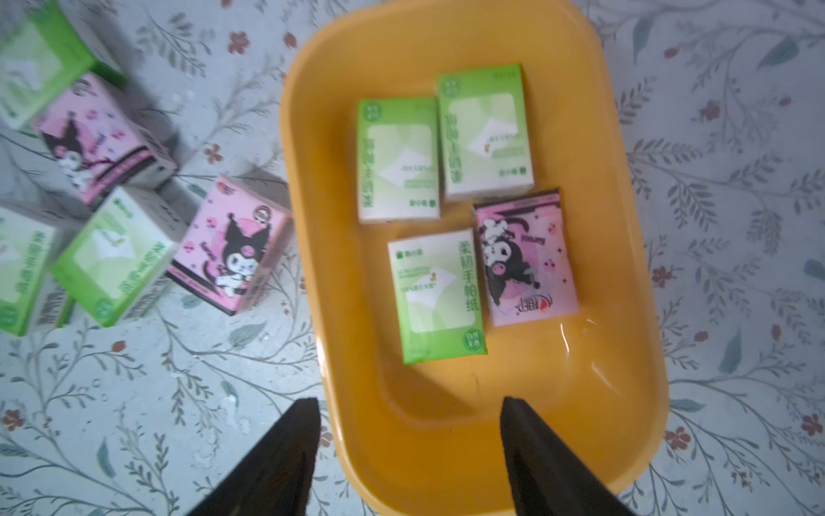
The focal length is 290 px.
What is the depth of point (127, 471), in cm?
21.4
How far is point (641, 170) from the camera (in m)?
0.205
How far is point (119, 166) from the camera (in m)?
0.189
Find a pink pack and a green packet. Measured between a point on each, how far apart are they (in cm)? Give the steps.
Pink pack: pixel (531, 291), depth: about 17.6 cm
Green packet: pixel (433, 260), depth: about 17.6 cm
Offset in the image plane: about 6.2 cm
Depth offset = 17.6 - 17.6 = 0.0 cm
Total distance = sqrt(offset in the image plane^2 + depth offset^2) = sqrt(6.2^2 + 0.0^2) = 6.2 cm
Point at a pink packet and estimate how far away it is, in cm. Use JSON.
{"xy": [107, 153], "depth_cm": 18.9}
